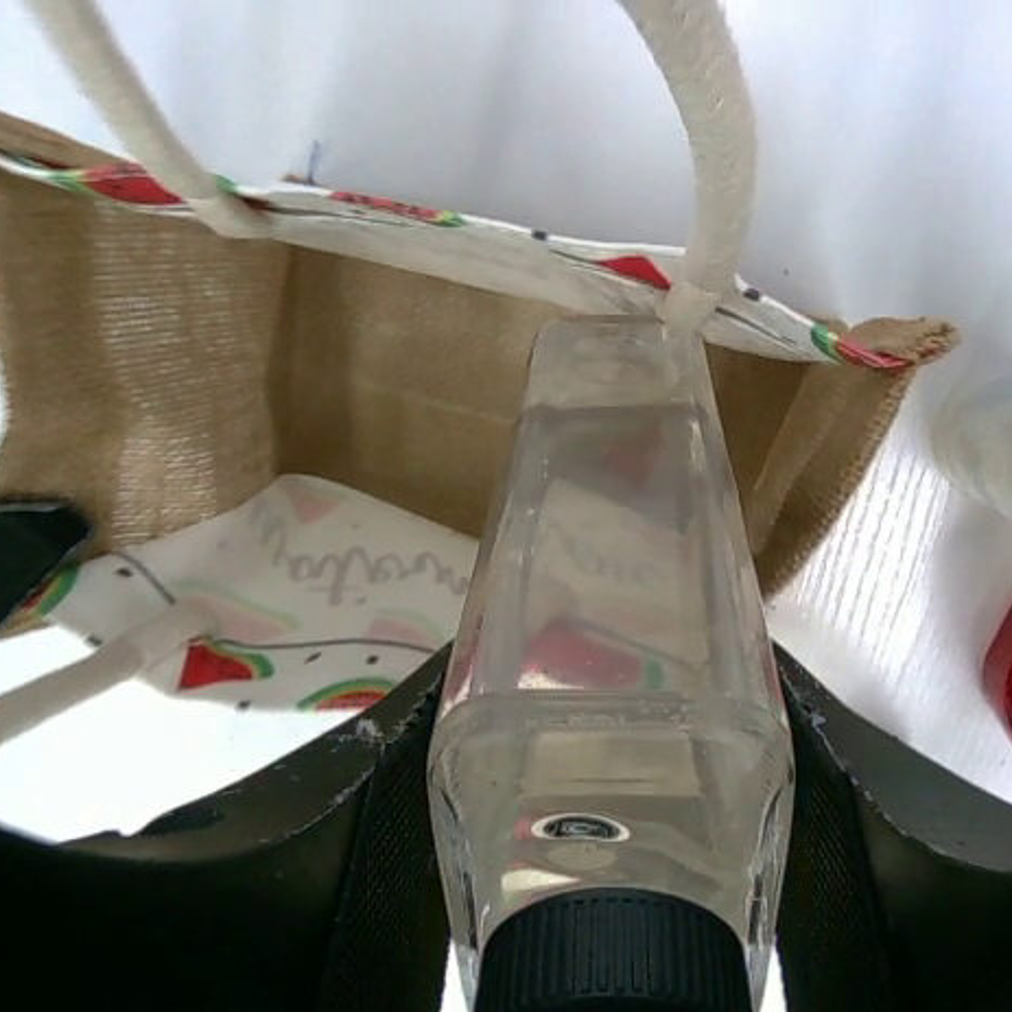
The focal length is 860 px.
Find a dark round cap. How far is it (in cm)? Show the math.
Position in the image: (589, 967)
Opposite edges: (481, 969), (744, 969)
Size in pixels = 744 - 481 = 263 px
True size ≈ 2.7 cm
Depth = focal length · true size / size in pixels = 860 · 2.7 / 263 = 8.8 cm
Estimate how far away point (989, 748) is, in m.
0.361
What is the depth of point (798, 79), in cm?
31.3
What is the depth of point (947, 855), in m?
0.060
